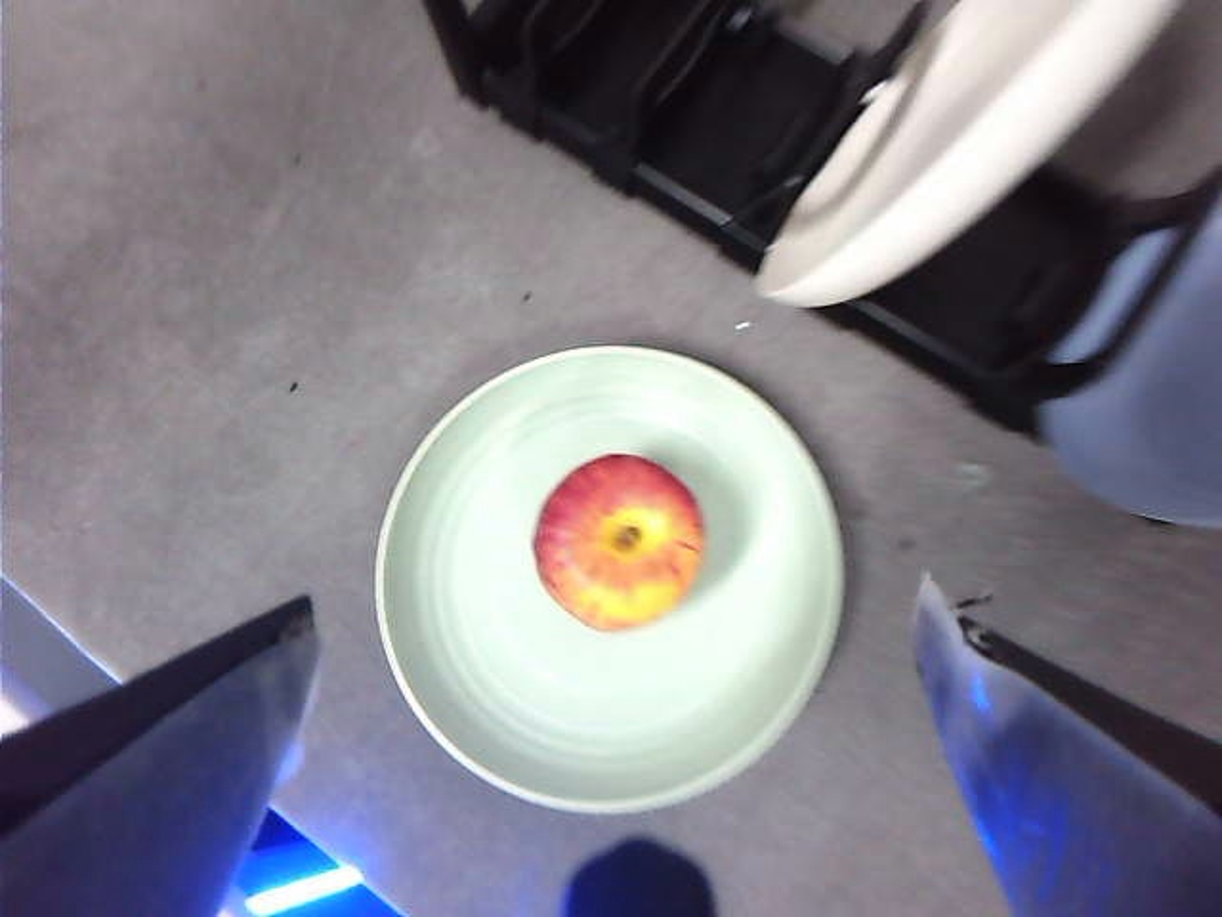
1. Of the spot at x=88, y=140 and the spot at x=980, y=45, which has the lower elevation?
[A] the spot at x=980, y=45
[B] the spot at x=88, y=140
B
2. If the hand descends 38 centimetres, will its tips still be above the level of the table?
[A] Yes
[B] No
B
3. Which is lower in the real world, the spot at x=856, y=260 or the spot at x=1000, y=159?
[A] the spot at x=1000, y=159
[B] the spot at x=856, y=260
B
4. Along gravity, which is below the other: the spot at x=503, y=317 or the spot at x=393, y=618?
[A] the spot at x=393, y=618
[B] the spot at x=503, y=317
B
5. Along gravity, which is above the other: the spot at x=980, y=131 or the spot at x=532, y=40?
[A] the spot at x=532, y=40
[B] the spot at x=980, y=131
B
